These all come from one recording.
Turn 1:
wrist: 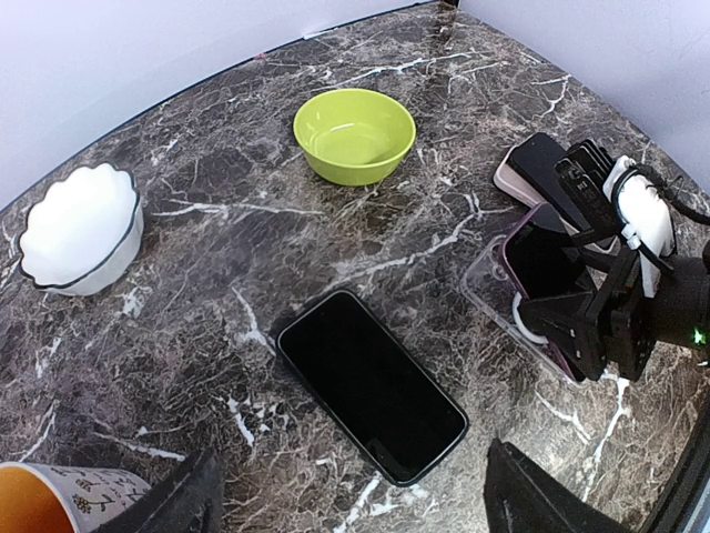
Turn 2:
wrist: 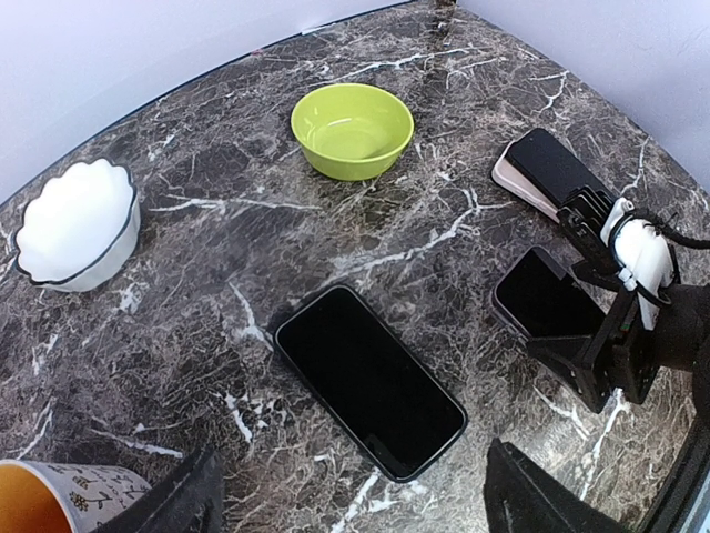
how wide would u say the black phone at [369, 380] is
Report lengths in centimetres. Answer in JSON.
{"estimate_cm": 7}

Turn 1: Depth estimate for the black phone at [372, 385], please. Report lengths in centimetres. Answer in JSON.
{"estimate_cm": 27}

